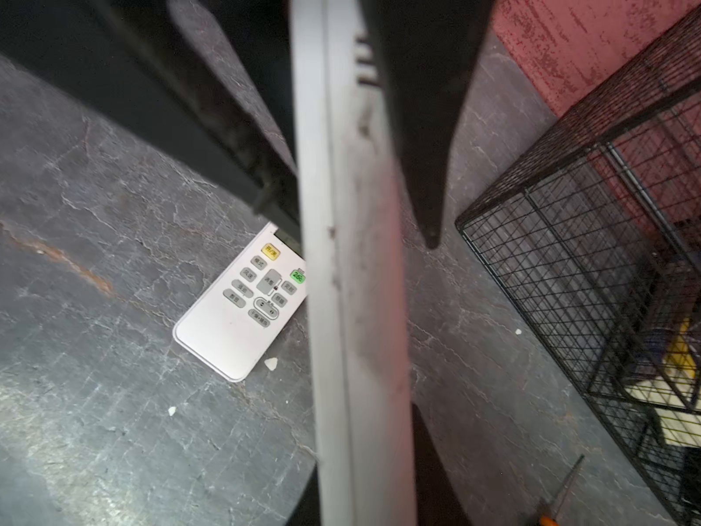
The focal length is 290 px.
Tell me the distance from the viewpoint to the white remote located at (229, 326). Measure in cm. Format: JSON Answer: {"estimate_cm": 20.4}
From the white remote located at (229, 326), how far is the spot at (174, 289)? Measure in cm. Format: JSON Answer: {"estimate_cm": 4.8}
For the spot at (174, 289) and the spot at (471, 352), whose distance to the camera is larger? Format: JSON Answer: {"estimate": "spot at (471, 352)"}
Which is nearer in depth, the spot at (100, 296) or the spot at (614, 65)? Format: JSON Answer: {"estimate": "spot at (100, 296)"}
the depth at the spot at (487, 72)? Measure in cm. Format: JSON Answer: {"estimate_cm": 37.0}
